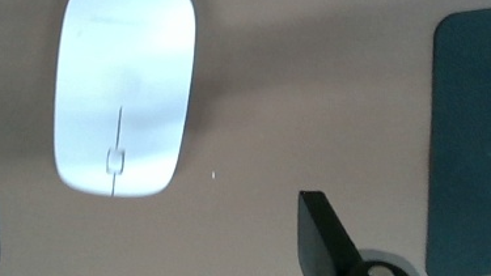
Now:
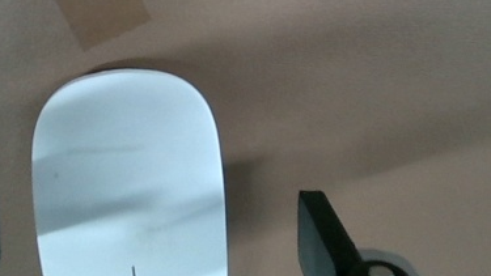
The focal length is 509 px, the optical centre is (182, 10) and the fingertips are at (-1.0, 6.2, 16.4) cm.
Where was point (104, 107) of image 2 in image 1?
out of view
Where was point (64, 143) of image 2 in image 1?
[88, 13]
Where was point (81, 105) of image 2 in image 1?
out of view
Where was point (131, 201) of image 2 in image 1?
[128, 61]
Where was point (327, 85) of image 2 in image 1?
[275, 9]
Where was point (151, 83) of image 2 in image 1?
out of view
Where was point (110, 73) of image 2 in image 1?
out of view
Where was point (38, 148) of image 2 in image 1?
[69, 13]
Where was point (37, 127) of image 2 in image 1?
out of view
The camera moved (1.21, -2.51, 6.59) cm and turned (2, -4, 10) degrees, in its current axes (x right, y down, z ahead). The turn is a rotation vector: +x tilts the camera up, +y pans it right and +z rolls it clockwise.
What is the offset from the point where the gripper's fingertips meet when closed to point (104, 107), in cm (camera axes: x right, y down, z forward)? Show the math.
Same point in image 1: out of view, so can't triangulate
Estimated depth: about 15.3 cm
Right of the camera = (x - centre x) * depth / focal length = (104 - 182) * 15.3 / 509 = -2.3 cm
Down from the camera = (y - centre y) * depth / focal length = (107 - 10) * 15.3 / 509 = 2.9 cm
Offset = (right, down, depth) - fingertips = (-2.3, 2.9, 15.3) - (-1.0, 6.2, 16.4) = (-1.3, -3.3, -1.1) cm
Between the fingers? no
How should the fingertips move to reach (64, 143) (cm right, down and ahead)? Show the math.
Same point in image 1: (88, 13)
Lens distortion: small
Corrected for the turn = (88, 13) rotated by (-2, 4, -10) degrees = (128, 44)
Disparity in y = 44 - 143 = -99 px
Pixels from centre = 44 - 10 = 34 px
Depth = (focal length * move down - pixels from centre * move ahead) / disparity = (509 * (-2.51) - 34 * 6.59) / (-99) = (-1277.59 - 224.06) / (-99) = -1501.65 / (-99) = 15.2 cm
Right of the camera = (x - centre x) * depth / focal length = (64 - 182) * 15.2 / 509 = -3.5 cm
Down from the camera = (y - centre y) * depth / focal length = (143 - 10) * 15.2 / 509 = 4.0 cm
Offset = (right, down, depth) - fingertips = (-3.5, 4.0, 15.2) - (-1.0, 6.2, 16.4) = (-2.5, -2.2, -1.2) cm
Between the fingers? no
